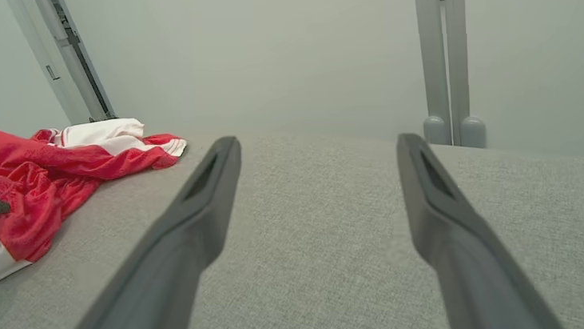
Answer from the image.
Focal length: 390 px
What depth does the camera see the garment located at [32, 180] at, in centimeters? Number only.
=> 44.0
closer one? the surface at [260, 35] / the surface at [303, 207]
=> surface at [303, 207]
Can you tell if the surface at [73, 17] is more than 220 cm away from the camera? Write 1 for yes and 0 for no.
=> 0
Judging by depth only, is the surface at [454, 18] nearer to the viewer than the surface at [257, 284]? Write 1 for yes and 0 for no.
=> 0
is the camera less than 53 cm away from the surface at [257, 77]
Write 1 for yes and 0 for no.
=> 0
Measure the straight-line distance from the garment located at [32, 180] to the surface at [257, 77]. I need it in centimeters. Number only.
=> 54.5
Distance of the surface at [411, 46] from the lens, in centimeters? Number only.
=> 67.2
